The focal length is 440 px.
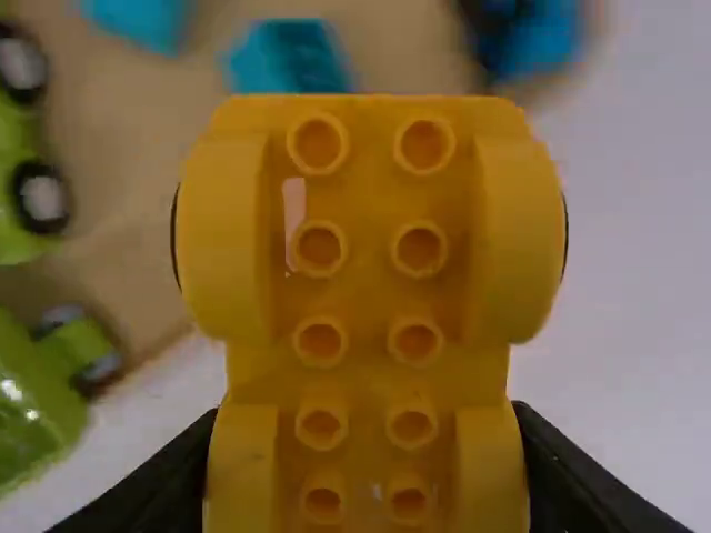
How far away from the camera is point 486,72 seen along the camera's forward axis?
162 millimetres

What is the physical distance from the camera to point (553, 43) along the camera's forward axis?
13.8 centimetres

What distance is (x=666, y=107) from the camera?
177 mm

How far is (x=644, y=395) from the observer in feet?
0.661

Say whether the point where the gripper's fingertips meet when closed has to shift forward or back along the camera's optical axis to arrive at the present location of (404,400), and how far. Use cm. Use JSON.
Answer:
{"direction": "back", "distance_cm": 1.7}

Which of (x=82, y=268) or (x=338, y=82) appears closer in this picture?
(x=338, y=82)

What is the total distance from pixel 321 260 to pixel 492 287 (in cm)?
2.7

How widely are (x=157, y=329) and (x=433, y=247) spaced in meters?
0.158

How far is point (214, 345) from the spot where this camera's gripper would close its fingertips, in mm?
121

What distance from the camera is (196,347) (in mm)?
193

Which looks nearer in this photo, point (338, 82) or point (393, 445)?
point (393, 445)

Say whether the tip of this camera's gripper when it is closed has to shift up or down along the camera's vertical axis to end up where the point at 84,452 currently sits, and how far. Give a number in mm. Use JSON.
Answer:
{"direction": "down", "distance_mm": 51}

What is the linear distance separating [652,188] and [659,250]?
0.028m

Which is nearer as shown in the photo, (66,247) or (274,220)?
(274,220)

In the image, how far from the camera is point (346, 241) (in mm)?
69

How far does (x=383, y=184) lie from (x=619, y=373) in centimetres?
18.3

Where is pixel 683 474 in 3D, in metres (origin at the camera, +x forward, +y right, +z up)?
(0.210, 0.155, -0.100)

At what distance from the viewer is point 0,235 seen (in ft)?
0.509

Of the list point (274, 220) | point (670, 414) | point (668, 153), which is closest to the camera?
point (274, 220)

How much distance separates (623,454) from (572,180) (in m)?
0.135

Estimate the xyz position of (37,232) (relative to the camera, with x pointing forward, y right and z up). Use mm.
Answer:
(160, -122, 14)

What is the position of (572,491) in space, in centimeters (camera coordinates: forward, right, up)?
(6.2, 3.0, -3.2)

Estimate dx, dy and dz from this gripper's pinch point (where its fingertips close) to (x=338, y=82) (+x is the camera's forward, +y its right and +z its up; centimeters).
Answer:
(5.8, -1.0, 10.1)

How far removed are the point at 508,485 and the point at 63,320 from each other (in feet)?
0.575

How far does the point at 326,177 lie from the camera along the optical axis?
2.73 inches

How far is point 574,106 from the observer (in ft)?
0.579

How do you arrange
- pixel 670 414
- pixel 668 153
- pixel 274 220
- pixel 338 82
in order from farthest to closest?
pixel 670 414 > pixel 668 153 > pixel 338 82 > pixel 274 220
